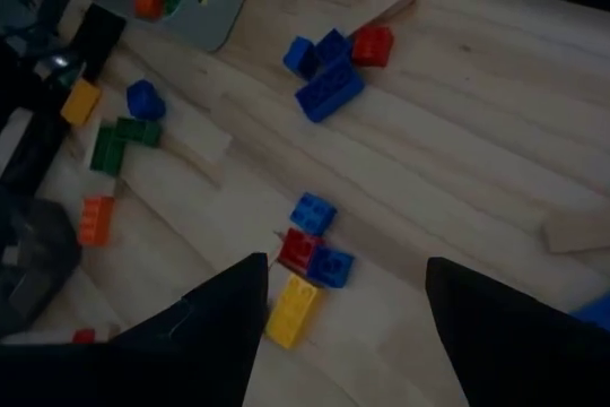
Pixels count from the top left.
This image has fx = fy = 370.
Cam view up-or-down from the gripper's centerline for the red block at (373, 39) ... up
Cam view up-or-down from the gripper's centerline for the yellow brick at (297, 303) ... down
left or right from the gripper to the yellow brick at (297, 303) ... left
the red block at (373, 39) left or right of hand ... right
the small blue brick at (312, 215) L/R of the gripper ... left
the red block at (373, 39) ahead of fingertips along the gripper's pointing direction ... 12 inches
